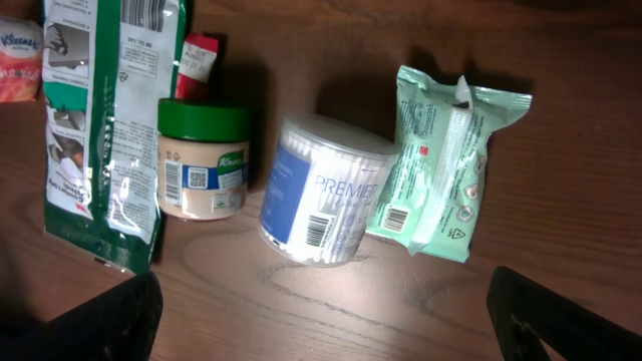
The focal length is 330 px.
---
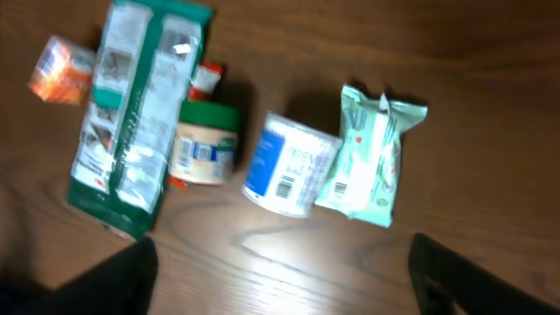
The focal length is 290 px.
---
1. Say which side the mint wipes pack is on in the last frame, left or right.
right
